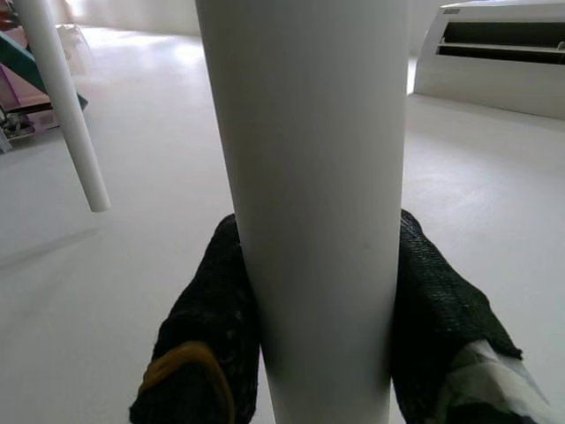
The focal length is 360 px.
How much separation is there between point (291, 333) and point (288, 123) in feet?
0.12

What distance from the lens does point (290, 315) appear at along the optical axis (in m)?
0.07

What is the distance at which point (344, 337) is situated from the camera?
0.06 meters

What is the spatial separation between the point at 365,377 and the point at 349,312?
0.02m

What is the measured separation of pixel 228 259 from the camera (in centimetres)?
7.0

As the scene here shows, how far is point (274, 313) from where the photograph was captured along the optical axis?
6.7 centimetres

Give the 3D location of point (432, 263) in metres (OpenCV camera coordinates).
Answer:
(0.027, 0.009, 0.065)

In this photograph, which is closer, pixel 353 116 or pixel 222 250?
pixel 353 116

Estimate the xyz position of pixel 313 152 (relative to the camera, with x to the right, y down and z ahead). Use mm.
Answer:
(5, -9, 53)

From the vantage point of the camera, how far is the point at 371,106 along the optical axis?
0.05m

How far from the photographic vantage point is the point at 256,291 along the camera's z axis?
0.222ft

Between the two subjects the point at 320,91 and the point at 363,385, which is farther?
the point at 363,385

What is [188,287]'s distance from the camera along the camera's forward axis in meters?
0.07

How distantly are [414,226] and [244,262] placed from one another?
0.04 meters

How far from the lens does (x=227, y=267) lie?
6.8cm

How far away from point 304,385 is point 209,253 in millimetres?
32

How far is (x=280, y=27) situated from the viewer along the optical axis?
0.05 metres

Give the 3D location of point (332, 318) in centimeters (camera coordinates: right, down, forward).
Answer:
(0.8, 1.8, 6.2)
